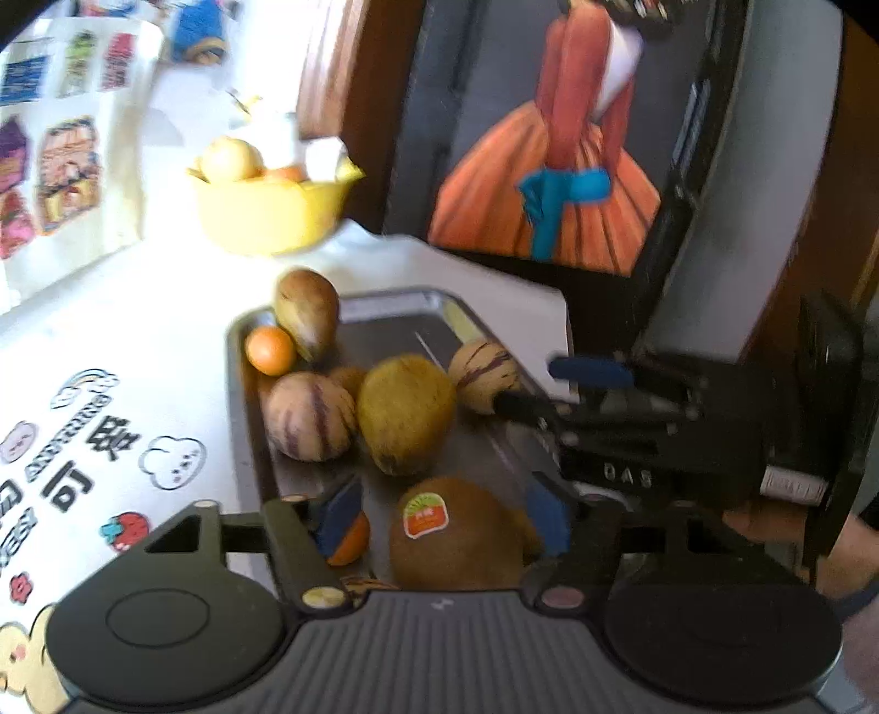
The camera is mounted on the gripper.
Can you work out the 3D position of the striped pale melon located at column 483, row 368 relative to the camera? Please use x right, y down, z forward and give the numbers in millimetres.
(24, -8, 245)

